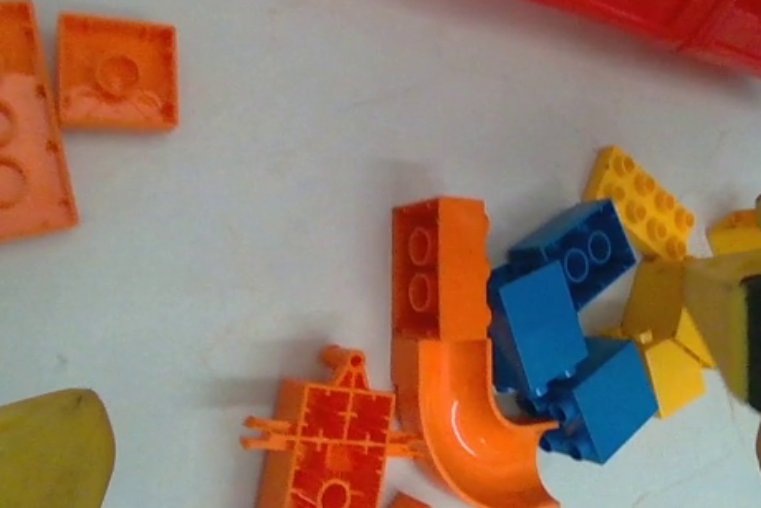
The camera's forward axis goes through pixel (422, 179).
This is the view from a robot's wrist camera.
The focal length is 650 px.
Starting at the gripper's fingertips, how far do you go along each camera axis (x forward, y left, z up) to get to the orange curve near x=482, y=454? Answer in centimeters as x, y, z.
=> 14.1, -2.0, -6.5
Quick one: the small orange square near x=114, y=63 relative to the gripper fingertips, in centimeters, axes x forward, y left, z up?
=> 9.6, 9.2, 6.9
